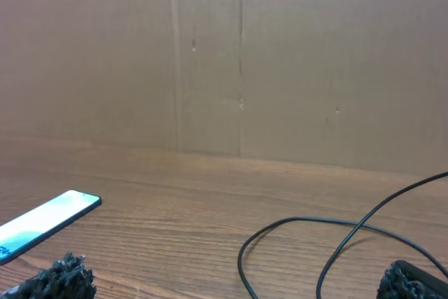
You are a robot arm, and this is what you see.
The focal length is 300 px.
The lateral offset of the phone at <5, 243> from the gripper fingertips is 30.7 centimetres to the left.
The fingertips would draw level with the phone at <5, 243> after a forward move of 22.9 centimetres.
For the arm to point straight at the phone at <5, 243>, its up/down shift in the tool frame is 17.8 centimetres down.
